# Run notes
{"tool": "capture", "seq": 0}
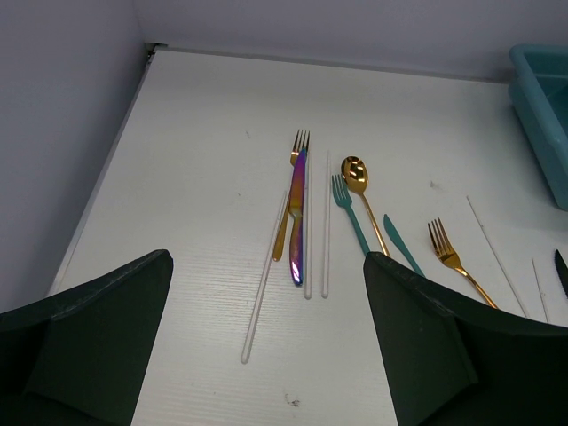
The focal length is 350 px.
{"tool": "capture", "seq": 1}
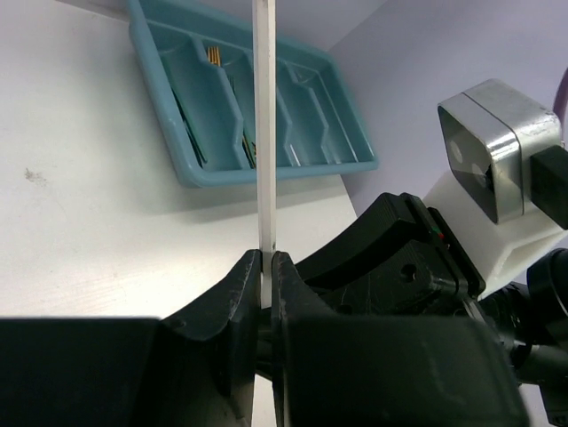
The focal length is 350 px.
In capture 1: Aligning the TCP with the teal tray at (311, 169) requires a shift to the right.
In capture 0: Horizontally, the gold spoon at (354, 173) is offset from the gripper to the right.
